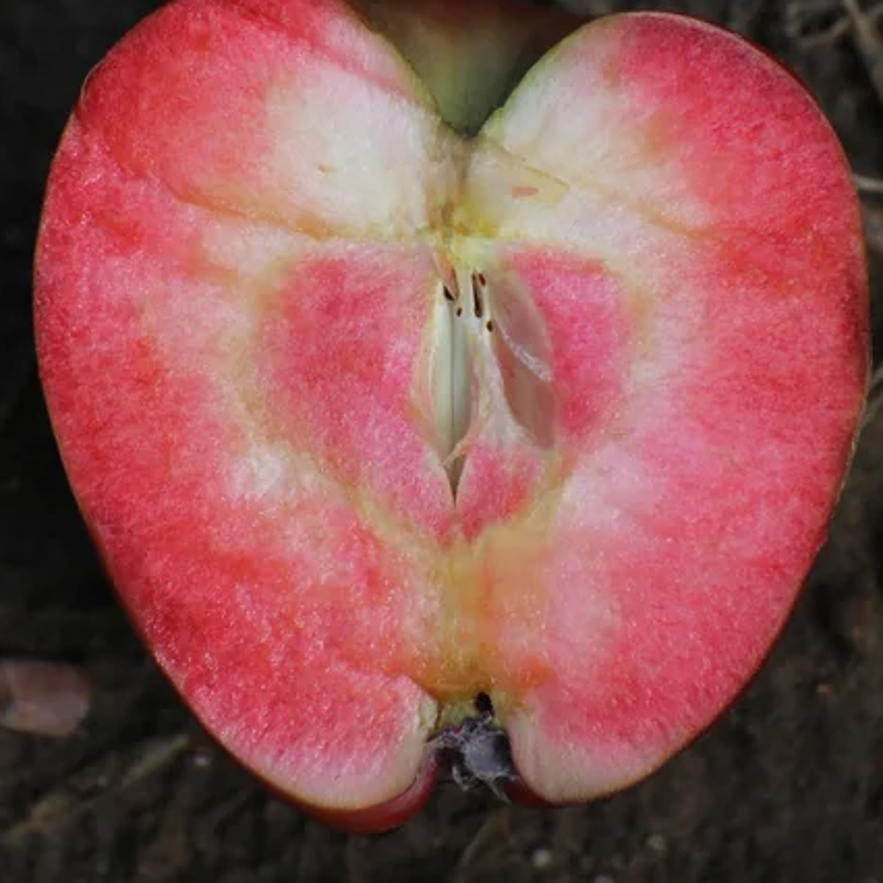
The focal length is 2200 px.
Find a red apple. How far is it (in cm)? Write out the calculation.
Location: (446, 374)
Edges: (135, 32), (732, 697)
Size in pixels = √((732 - 135)² + (697 - 32)²) = 894 px
Real size ≈ 6.4 cm
Depth = focal length × real size / size in pixels = 2200 × 6.4 / 894 = 15.7 cm
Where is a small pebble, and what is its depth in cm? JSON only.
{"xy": [32, 697], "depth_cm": 18.3}
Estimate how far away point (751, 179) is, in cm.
15.7
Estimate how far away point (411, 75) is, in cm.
15.7
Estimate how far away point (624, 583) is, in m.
0.158
